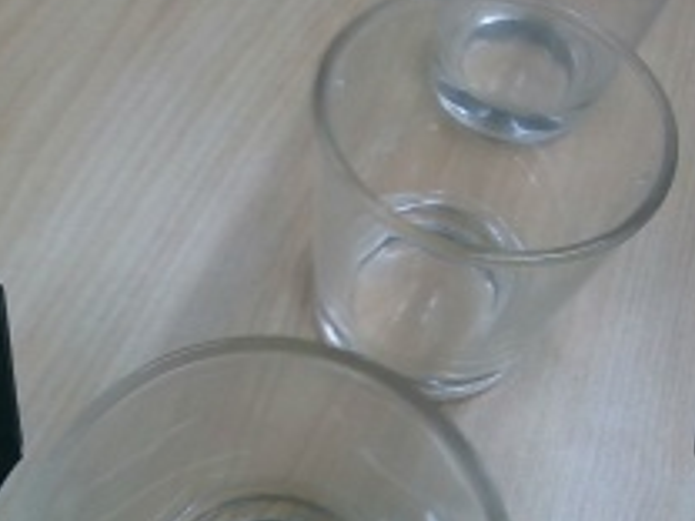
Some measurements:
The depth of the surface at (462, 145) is 0.214m.
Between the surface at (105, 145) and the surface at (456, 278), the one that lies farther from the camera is the surface at (105, 145).
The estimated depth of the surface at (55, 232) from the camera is 0.224m.
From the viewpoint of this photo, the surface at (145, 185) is 0.236m away.
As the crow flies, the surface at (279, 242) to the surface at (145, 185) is 0.049m.
